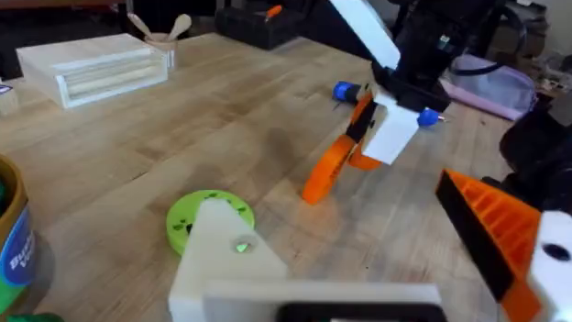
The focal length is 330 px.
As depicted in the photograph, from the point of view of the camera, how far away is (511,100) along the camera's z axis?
78.1 centimetres

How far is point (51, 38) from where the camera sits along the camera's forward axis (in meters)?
2.796

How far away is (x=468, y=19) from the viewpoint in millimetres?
296

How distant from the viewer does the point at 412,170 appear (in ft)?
1.782

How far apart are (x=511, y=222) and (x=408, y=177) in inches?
15.89

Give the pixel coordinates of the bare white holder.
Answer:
(224, 257)

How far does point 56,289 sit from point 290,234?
0.745ft

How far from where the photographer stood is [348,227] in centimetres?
41.0

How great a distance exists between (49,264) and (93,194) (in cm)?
9.6

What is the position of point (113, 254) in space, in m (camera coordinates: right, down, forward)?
(-0.169, 0.091, 0.325)

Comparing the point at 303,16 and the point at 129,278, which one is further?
the point at 303,16

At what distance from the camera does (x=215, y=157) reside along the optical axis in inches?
18.81

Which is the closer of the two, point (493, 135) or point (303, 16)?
point (493, 135)

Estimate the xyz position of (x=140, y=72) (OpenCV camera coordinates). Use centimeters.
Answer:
(-26.3, -16.1, 60.6)

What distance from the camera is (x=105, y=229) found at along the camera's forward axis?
34.6 centimetres

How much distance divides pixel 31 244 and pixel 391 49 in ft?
1.150

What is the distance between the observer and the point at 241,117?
1.901 ft

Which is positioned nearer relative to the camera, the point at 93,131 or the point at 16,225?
the point at 16,225

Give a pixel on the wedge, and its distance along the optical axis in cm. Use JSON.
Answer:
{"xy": [322, 174], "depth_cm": 41.1}
